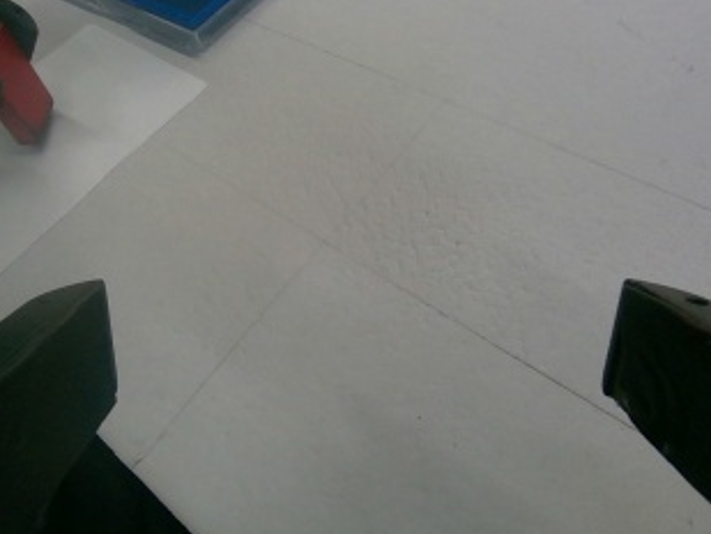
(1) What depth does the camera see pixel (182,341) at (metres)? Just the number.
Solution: 0.185
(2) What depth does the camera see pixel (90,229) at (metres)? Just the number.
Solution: 0.212
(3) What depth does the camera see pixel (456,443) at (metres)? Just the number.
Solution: 0.164
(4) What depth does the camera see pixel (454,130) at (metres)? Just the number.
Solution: 0.227
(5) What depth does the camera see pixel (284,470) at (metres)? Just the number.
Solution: 0.162
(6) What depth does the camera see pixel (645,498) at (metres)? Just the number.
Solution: 0.154
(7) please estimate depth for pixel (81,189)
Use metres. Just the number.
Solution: 0.223
